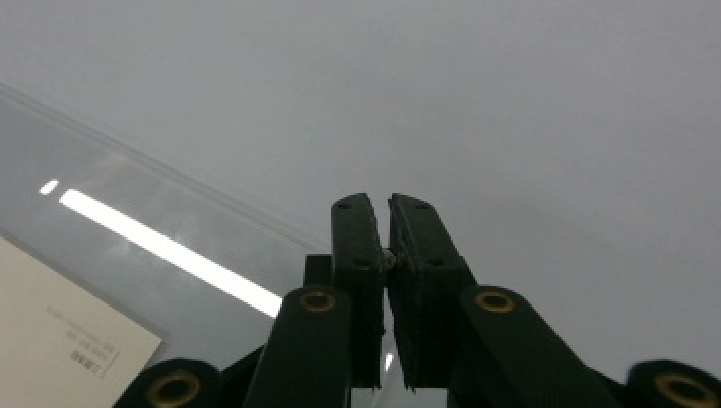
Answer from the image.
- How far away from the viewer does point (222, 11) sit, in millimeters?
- approx. 205mm
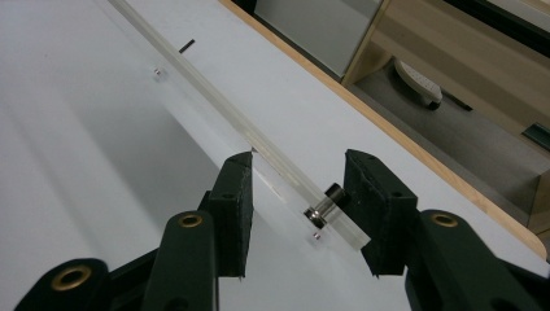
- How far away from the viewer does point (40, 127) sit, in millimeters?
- approx. 301mm
